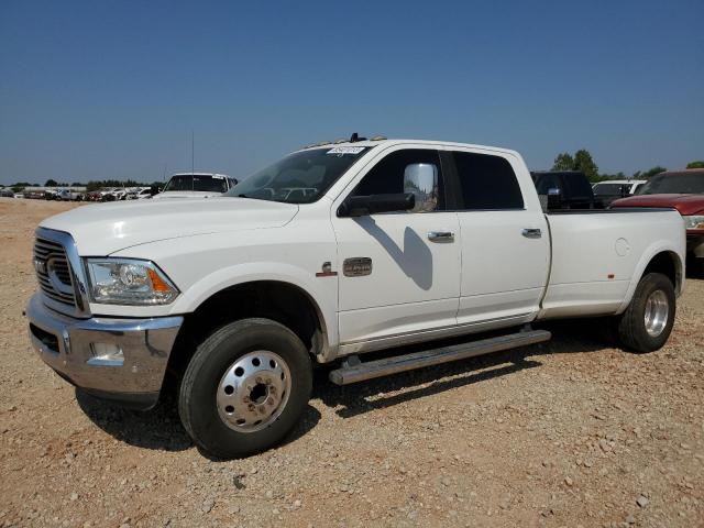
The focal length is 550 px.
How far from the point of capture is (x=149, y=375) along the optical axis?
288cm

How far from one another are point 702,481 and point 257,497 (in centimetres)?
248

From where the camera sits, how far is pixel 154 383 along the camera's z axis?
291cm

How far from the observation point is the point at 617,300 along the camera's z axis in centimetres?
509

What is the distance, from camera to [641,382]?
181 inches

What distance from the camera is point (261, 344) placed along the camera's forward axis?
3189 mm

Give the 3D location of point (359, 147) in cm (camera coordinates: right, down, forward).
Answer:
(5, -85, 399)

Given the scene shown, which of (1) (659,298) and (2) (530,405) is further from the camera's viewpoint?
(1) (659,298)

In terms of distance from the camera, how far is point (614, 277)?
5016mm

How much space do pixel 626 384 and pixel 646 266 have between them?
1.31 meters

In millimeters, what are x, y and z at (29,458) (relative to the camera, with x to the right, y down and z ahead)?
(-1887, 1135, 3199)

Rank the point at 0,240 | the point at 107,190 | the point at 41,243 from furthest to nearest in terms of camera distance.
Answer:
the point at 107,190
the point at 0,240
the point at 41,243

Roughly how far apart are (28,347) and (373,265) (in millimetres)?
3547

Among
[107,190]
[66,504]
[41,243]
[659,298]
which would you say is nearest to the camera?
[66,504]

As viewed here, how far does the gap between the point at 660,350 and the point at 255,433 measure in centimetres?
431

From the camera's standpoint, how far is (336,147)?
4215 millimetres

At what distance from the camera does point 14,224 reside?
16234 mm

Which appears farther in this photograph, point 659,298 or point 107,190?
point 107,190

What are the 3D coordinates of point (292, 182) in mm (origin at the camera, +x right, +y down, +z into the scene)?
(-444, -608, 4059)

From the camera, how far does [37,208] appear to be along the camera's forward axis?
85.6 ft

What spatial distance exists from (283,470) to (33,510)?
4.15ft

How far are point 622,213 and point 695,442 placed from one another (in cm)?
234

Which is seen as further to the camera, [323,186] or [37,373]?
[37,373]
